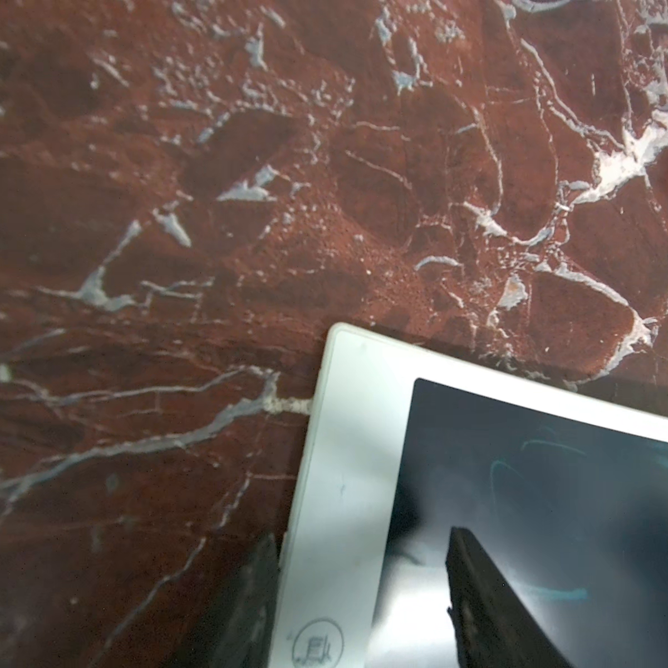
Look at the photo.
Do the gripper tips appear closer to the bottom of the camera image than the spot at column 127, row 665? No.
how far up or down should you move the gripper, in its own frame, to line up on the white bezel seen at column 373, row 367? Up 30 millimetres.
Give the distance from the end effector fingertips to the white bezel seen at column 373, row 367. 43 millimetres.
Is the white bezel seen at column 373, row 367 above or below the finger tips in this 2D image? Above.
